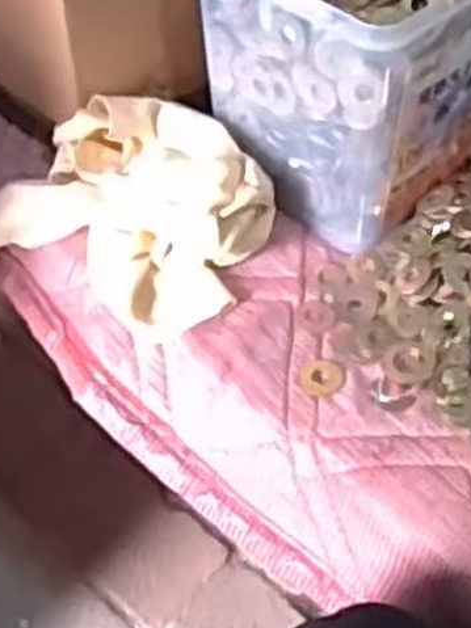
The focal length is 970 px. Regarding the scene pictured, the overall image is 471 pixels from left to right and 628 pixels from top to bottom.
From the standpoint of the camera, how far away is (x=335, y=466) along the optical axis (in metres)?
0.496

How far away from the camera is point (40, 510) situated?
100.5 centimetres

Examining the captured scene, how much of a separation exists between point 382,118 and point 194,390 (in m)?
0.180

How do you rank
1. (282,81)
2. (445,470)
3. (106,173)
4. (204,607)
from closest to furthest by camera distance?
(445,470)
(282,81)
(106,173)
(204,607)

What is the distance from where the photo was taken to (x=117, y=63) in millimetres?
594

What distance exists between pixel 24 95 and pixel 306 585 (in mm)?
352

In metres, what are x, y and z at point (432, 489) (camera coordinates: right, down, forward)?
(0.097, 0.087, 0.477)

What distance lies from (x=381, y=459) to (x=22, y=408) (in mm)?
649

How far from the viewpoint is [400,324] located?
1.792 feet

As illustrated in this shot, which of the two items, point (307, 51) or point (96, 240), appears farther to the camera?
point (96, 240)

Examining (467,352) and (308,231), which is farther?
(308,231)

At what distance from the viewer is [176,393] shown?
55.0 cm

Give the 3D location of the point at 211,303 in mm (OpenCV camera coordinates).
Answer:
(-13, -6, 553)

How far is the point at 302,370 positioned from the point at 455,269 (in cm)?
10.7

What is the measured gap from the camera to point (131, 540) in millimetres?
977

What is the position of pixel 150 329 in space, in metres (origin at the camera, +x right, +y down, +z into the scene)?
(-0.048, 0.009, 0.556)

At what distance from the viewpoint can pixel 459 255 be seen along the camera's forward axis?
1.825 feet

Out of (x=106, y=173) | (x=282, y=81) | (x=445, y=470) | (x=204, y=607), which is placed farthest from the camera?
(x=204, y=607)

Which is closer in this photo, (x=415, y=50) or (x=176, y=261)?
(x=415, y=50)

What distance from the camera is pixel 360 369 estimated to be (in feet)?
1.731

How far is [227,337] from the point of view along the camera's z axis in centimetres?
54.5

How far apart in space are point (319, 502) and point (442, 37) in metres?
0.253

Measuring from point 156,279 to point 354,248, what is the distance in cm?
12.0
